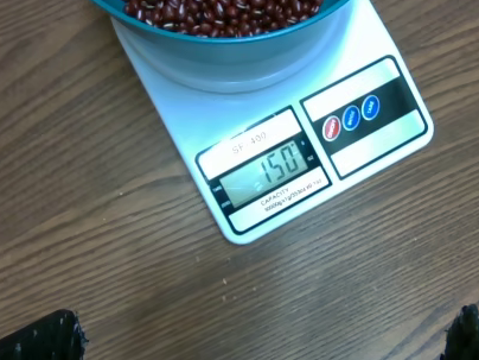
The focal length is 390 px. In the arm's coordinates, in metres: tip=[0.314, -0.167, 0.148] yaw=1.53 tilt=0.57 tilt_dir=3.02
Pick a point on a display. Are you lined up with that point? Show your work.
Display: at (278, 165)
Where the gripper would land: (256, 277)
Gap right in the picture: about 0.012 m
Gap up in the picture: about 0.070 m
Picture right, in the arm's axes = (cos(yaw), sin(yaw)) = (cos(1.53), sin(1.53)) = (0.041, 0.999)
Picture up, in the arm's axes = (-sin(yaw), cos(yaw)) = (-0.999, 0.041)
Move = gap right * picture right + gap up * picture up = 0.012 * (0.041, 0.999) + 0.070 * (-0.999, 0.041) = (-0.069, 0.015) m
Target = tip + move = (0.314, -0.167) + (-0.069, 0.015) = (0.245, -0.152) m
Distance to move = sqrt((-0.069)^2 + 0.015^2) = 0.071 m
Lined up (within 0.02 m)? 0.071 >= 0.02, so no
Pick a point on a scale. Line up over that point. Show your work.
Scale: at (288, 131)
Where the gripper would land: (256, 277)
Gap right in the picture: about 0.018 m
Gap up in the picture: about 0.091 m
Picture right, in the arm's axes = (cos(yaw), sin(yaw)) = (cos(1.53), sin(1.53)) = (0.041, 0.999)
Picture up, in the arm's axes = (-sin(yaw), cos(yaw)) = (-0.999, 0.041)
Move = gap right * picture right + gap up * picture up = 0.018 * (0.041, 0.999) + 0.091 * (-0.999, 0.041) = (-0.090, 0.022) m
Target = tip + move = (0.314, -0.167) + (-0.090, 0.022) = (0.224, -0.145) m
Distance to move = sqrt((-0.090)^2 + 0.022^2) = 0.093 m
Lined up to begin with (within 0.02 m)? 0.093 >= 0.02, so no
